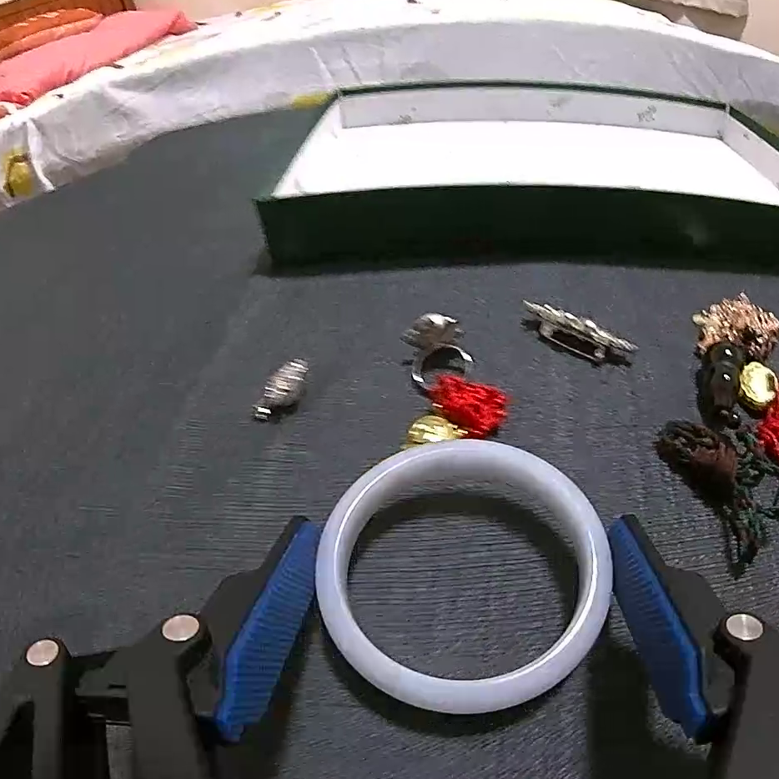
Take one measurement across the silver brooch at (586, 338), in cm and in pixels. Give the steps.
Actual size: about 4.2 cm
Edge pixels: (528, 312), (628, 357)
Size in pixels = sqrt((628 - 528)^2 + (357 - 312)^2) = 110 px
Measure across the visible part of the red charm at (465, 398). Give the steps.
Actual size: about 2.5 cm
Edge pixels: (437, 377), (501, 425)
Size in pixels = sqrt((501 - 437)^2 + (425 - 377)^2) = 80 px
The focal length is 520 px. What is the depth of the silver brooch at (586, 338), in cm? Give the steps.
Distance = focal length * actual size / size in pixels = 520 * 4.2 / 110 = 19.9 cm
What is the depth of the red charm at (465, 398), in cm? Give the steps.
Distance = focal length * actual size / size in pixels = 520 * 2.5 / 80 = 16.2 cm
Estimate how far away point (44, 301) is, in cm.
22.2
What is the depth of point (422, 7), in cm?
70.8
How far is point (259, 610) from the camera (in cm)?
8.0
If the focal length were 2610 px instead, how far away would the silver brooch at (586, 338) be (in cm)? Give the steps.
Distance = focal length * actual size / size in pixels = 2610 * 4.2 / 110 = 99.7 cm
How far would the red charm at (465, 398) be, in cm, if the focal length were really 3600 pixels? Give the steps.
Distance = focal length * actual size / size in pixels = 3600 * 2.5 / 80 = 112.5 cm
